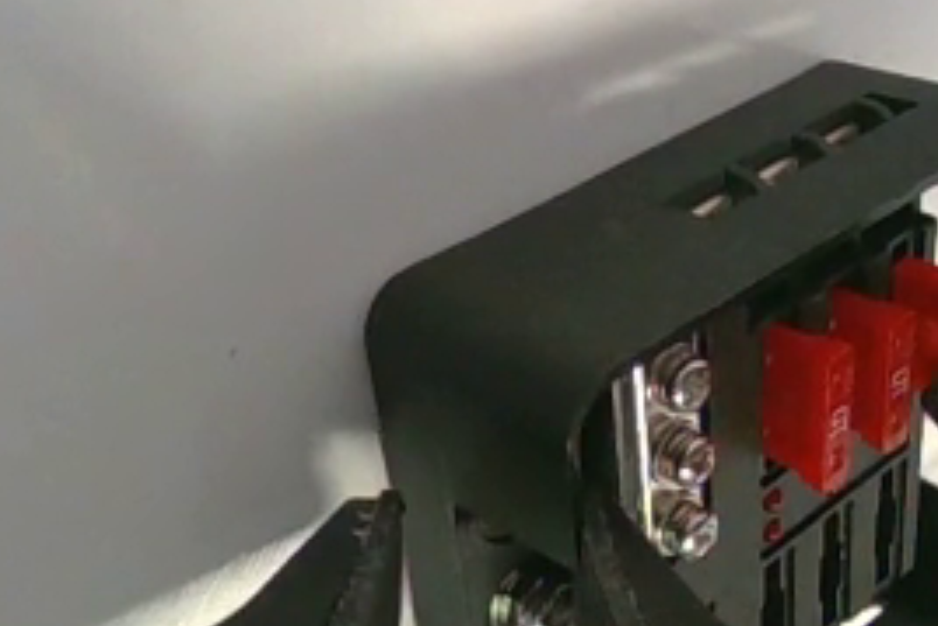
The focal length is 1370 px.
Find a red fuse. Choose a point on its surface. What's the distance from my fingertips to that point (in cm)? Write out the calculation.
Where the fingertips would meet: pixel (423, 514), depth ~ 15.0 cm
Red fuse: pixel (806, 368), depth ~ 15.4 cm
Forward = object depth - fingertip depth = 15.4 - 15.0 = 0.4 cm
Right of the fingertips ~ 4.3 cm
Down from the fingertips ~ -1.6 cm
Straight-line distance = sqrt(forward**2 + right**2 + down**2) = sqrt(0.4**2 + 4.3**2 + (-1.6)**2) = 4.6 cm
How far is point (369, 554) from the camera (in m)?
0.127
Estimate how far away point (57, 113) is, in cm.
11.9
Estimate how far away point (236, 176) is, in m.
0.133
